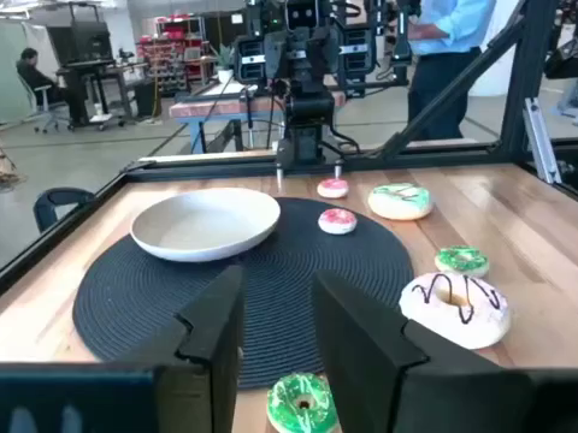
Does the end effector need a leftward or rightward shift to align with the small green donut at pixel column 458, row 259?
Right.
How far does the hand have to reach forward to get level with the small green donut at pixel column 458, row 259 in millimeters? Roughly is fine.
About 270 millimeters.
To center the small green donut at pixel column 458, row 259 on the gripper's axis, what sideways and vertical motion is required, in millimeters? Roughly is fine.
Right by 205 millimeters; down by 120 millimeters.
